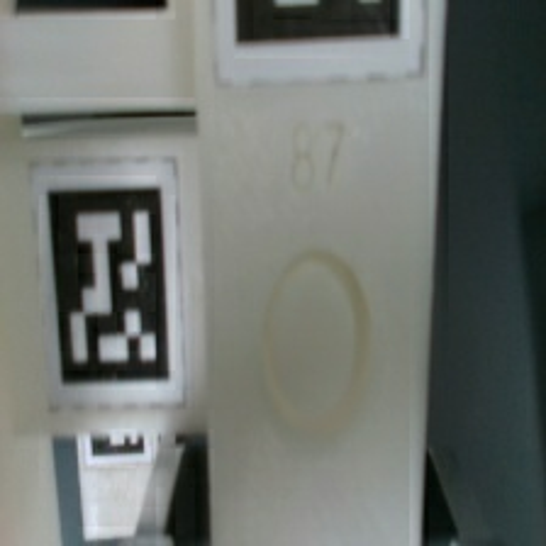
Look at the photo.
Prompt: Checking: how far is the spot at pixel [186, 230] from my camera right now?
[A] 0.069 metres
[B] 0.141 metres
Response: A

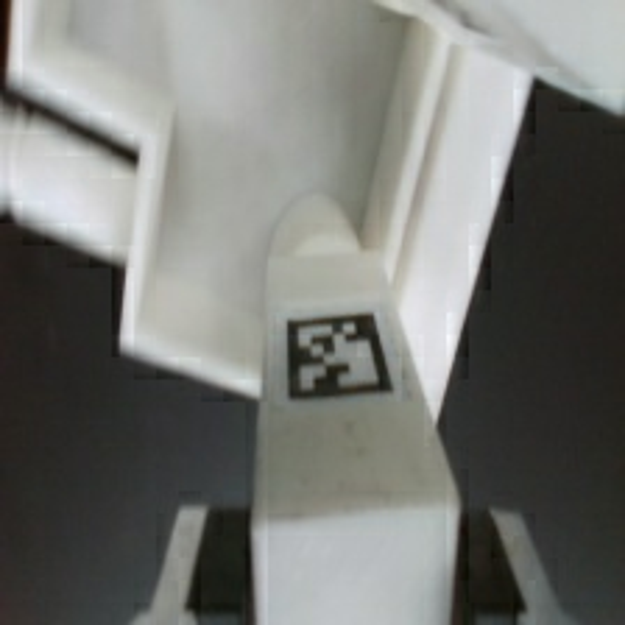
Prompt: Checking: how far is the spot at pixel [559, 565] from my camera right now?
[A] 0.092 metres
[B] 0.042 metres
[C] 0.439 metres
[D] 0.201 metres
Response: D

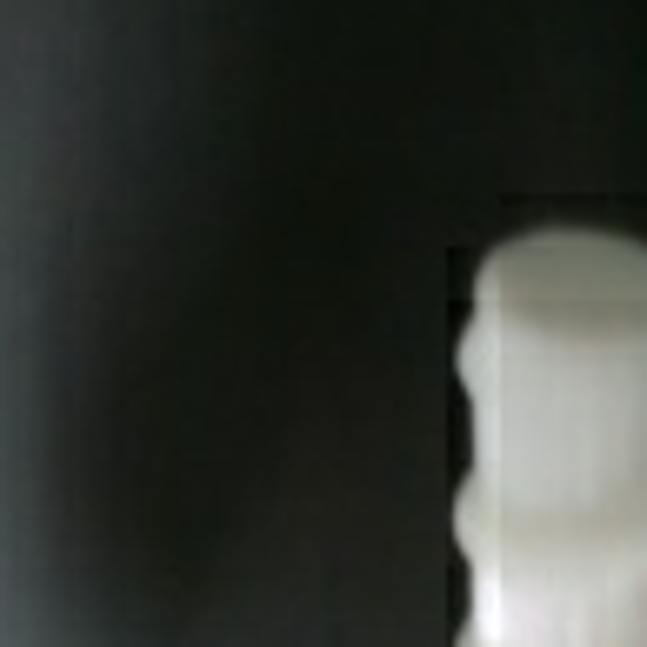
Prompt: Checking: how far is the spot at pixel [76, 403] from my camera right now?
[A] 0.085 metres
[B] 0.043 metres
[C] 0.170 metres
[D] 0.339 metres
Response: A

